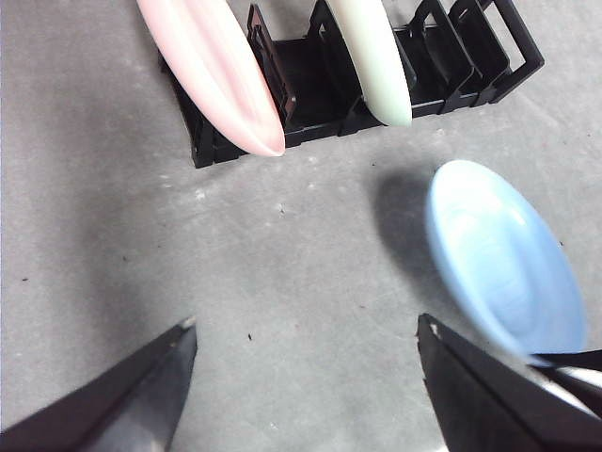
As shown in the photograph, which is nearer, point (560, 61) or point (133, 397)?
point (133, 397)

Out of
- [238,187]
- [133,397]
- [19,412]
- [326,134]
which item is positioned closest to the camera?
[133,397]

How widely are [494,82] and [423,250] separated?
0.781 feet

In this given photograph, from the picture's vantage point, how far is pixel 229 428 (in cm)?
34.2

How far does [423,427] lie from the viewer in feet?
1.279

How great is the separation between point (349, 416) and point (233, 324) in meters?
0.129

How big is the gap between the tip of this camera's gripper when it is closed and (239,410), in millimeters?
261

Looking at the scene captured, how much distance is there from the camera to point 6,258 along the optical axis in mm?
332

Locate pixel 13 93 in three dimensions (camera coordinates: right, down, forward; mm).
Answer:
(-256, -116, 372)

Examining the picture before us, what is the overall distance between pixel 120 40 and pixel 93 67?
4.2 cm

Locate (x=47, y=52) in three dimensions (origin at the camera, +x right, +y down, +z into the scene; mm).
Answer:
(-240, -160, 394)

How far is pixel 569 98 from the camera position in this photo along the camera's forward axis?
602mm

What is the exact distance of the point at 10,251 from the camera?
1.095ft

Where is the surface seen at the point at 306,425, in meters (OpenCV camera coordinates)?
(-0.002, 0.167, 0.360)

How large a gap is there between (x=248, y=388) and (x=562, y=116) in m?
0.540

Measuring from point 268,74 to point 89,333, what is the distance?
278 mm

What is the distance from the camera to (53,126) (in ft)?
1.226

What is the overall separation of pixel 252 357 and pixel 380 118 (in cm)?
24.3

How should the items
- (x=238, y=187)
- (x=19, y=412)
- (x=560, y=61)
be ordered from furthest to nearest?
(x=560, y=61), (x=238, y=187), (x=19, y=412)

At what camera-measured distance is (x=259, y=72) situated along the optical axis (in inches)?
15.67

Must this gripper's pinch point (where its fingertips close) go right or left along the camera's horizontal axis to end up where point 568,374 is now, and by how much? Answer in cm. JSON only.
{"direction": "right", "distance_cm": 18.6}

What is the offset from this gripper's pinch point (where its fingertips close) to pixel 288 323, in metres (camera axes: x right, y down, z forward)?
(-0.019, 0.057, 0.259)

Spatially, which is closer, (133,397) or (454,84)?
(133,397)

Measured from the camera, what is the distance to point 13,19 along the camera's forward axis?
1.291 ft

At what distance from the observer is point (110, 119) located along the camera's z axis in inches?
15.42

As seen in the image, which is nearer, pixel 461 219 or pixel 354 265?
pixel 354 265

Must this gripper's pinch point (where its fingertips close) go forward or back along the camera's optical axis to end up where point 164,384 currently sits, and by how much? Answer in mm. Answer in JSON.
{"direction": "back", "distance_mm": 24}
